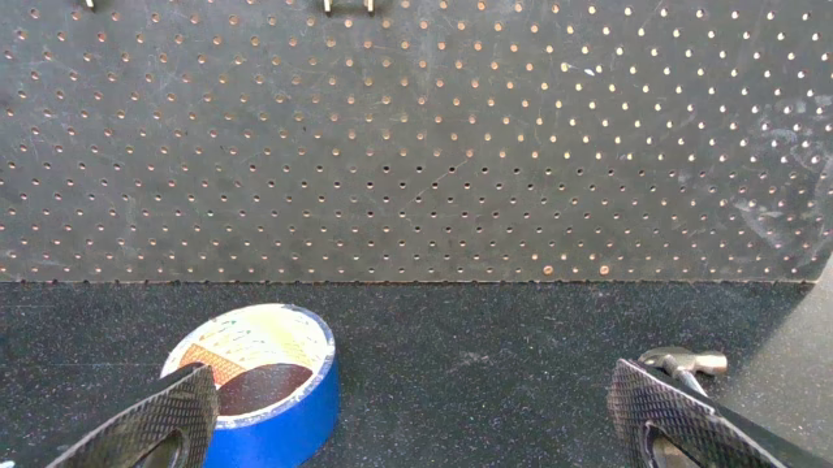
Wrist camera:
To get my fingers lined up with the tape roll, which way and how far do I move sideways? Left: 102 millimetres.
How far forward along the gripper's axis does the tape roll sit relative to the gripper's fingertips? 140 millimetres.
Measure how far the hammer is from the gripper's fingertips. 261 millimetres.
